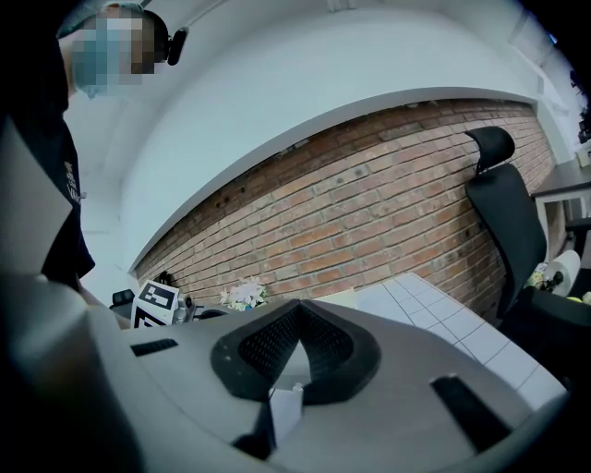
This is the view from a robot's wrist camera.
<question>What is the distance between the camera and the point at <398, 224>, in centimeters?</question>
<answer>48.7</answer>
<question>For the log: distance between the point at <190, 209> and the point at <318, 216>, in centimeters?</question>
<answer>78.3</answer>
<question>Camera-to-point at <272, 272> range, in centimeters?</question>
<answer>64.8</answer>
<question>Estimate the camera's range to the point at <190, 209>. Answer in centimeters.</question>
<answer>74.8</answer>
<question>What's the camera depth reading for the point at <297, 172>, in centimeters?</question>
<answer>60.4</answer>
